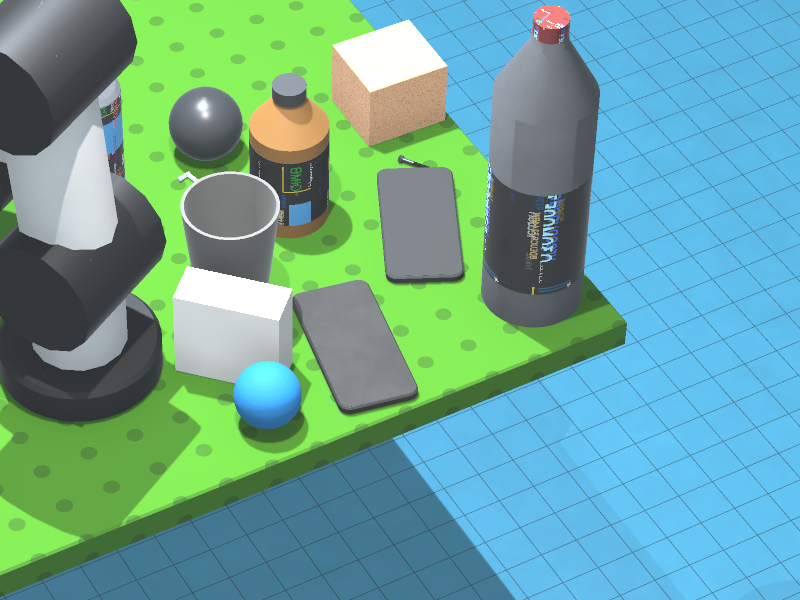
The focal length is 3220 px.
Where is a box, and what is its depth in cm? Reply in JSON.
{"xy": [230, 324], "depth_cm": 266.4}
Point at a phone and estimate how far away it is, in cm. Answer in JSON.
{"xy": [419, 225], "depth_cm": 284.4}
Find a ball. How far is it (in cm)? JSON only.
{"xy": [205, 123], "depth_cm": 286.1}
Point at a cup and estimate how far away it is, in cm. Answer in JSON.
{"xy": [231, 224], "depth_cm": 276.4}
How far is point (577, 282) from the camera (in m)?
2.760
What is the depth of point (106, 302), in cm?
259.8
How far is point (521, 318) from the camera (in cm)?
276.4
